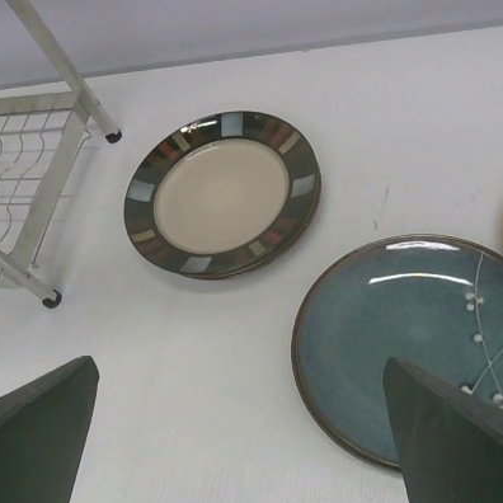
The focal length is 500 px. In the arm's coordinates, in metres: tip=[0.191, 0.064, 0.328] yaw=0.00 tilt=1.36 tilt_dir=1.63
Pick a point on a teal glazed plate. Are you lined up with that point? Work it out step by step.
Teal glazed plate: at (440, 304)
Going straight down, the gripper lands at: (341, 493)
Gap right in the image ≈ 0.105 m
Gap up in the image ≈ 0.159 m
Image right, in the arm's axes = (cos(yaw), sin(yaw)) = (cos(0.00), sin(0.00)) = (1.000, 0.000)
Image up, in the arm's axes = (-sin(yaw), cos(yaw)) = (0.000, 1.000)
Move = gap right × image right + gap up × image up = 0.105 × (1.000, 0.000) + 0.159 × (0.000, 1.000) = (0.105, 0.159) m
Goal = tip + move = (0.191, 0.064) + (0.105, 0.159) = (0.296, 0.223) m
Distance to move = √(0.105² + 0.159²) = 0.191 m
Lined up (within 0.02 m)? 0.191 ≥ 0.02, so no
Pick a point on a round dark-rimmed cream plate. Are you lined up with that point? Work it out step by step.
Round dark-rimmed cream plate: at (222, 196)
Going straight down, the gripper lands at: (341, 493)
Gap right in the image ≈ -0.102 m
Gap up in the image ≈ 0.319 m
Image right, in the arm's axes = (cos(yaw), sin(yaw)) = (cos(0.00), sin(0.00)) = (1.000, 0.000)
Image up, in the arm's axes = (-sin(yaw), cos(yaw)) = (0.000, 1.000)
Move = gap right × image right + gap up × image up = -0.102 × (1.000, 0.000) + 0.319 × (0.000, 1.000) = (-0.102, 0.319) m
Goal = tip + move = (0.191, 0.064) + (-0.102, 0.319) = (0.089, 0.383) m
Distance to move = √((-0.102)² + 0.319²) = 0.335 m
Lined up (within 0.02 m)? 0.335 ≥ 0.02, so no
